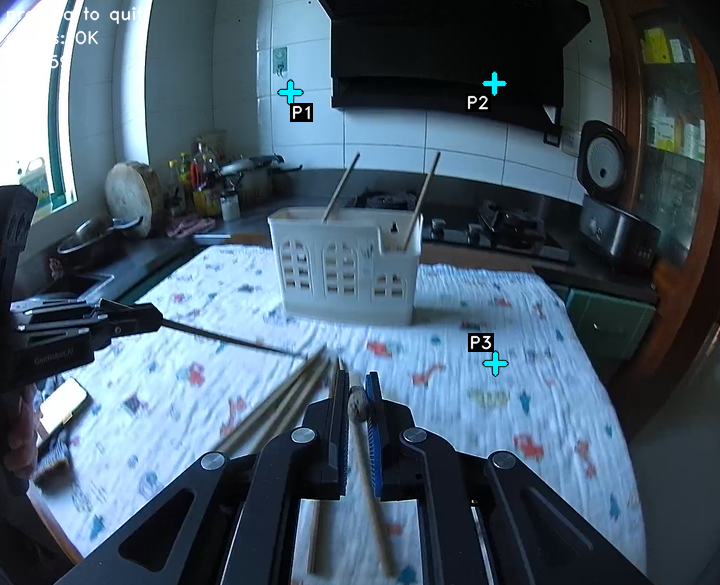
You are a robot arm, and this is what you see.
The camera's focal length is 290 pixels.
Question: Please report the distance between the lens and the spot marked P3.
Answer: about 33.2 centimetres

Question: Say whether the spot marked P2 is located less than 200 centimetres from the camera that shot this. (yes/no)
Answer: yes

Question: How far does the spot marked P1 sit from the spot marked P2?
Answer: about 82.6 centimetres

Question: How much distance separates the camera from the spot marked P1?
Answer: about 100.8 centimetres

